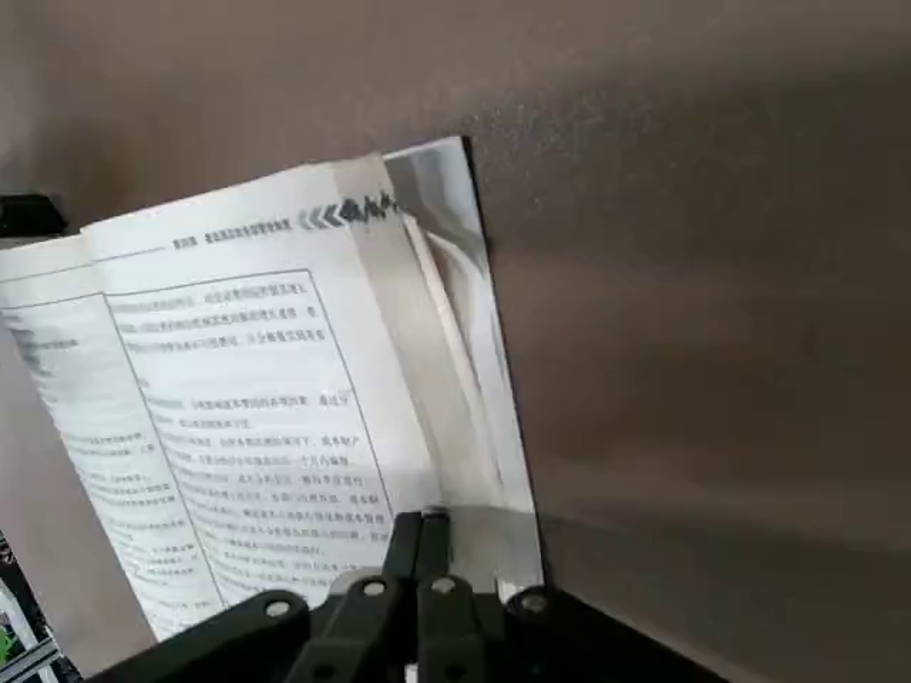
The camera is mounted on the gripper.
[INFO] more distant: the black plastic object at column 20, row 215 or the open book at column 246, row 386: the black plastic object
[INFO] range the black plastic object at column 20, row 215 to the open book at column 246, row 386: 16.9 centimetres
